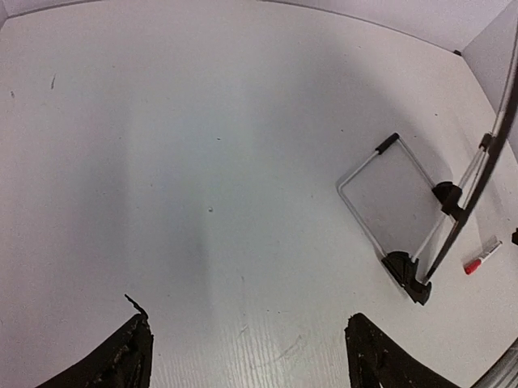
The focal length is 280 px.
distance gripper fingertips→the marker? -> The gap is 0.405 m.
